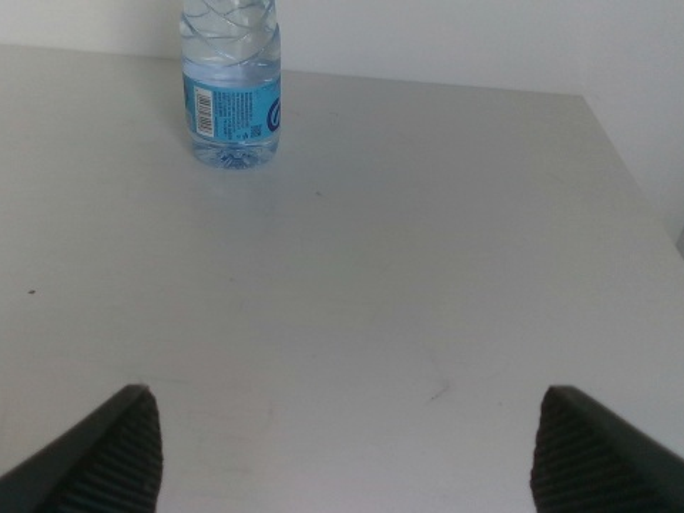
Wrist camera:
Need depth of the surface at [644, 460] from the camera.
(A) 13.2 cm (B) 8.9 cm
B
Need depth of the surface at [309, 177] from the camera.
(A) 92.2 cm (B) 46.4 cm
B
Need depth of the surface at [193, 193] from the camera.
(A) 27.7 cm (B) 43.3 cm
B
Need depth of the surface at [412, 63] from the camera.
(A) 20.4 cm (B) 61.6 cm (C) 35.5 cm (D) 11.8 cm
B
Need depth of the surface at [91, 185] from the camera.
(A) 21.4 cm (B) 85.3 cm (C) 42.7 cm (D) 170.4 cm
C
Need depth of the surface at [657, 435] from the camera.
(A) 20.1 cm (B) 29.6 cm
B
